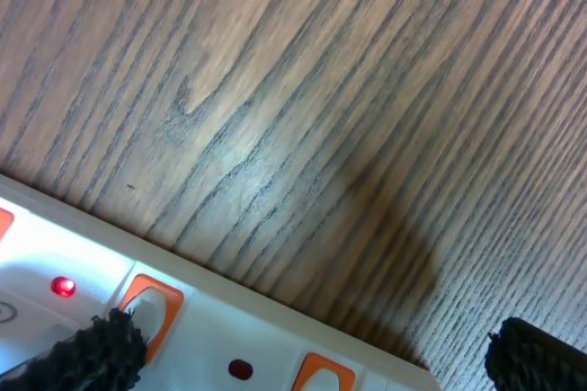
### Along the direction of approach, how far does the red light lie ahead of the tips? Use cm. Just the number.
0.9

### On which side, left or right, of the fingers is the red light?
left

